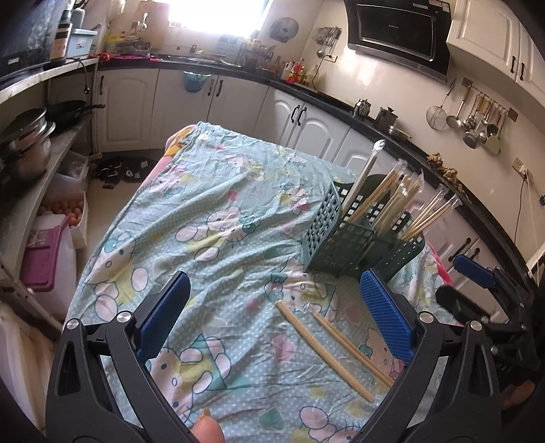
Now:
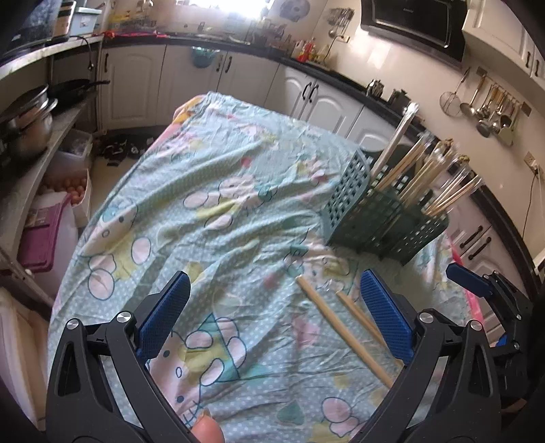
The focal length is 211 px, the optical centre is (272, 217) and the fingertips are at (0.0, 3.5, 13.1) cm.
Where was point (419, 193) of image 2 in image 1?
[390, 221]
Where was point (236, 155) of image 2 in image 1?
[223, 189]
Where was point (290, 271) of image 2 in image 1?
[270, 297]
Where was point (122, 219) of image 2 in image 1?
[122, 252]
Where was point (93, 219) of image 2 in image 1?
[96, 249]
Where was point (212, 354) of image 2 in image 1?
[202, 367]
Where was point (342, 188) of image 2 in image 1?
[319, 220]
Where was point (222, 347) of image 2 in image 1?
[211, 361]
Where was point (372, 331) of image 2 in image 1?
[348, 348]
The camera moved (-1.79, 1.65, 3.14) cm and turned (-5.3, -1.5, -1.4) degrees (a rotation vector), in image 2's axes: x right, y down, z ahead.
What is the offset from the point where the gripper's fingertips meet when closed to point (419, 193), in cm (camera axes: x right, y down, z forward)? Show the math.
Match in image 1: (390, 221)
Lens distortion: too large to triangulate
Depth by eye ≈ 20.7 cm
Right of the camera ≈ 17.7 cm
Down from the camera ≈ -2.8 cm
Offset = (right, down, depth) − fingertips = (17.7, -2.8, 20.7) − (0.0, 3.5, 13.1) = (17.7, -6.3, 7.6) cm
Would the fingertips close on that exact spot? no
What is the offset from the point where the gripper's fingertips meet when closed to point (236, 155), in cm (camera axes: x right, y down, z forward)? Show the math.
Match in image 1: (223, 189)
Lens distortion: too large to triangulate
Depth by eye ≈ 34.1 cm
Right of the camera ≈ -6.0 cm
Down from the camera ≈ -10.4 cm
Offset = (right, down, depth) − fingertips = (-6.0, -10.4, 34.1) − (0.0, 3.5, 13.1) = (-6.0, -13.9, 21.0) cm
Would the fingertips close on that exact spot? no
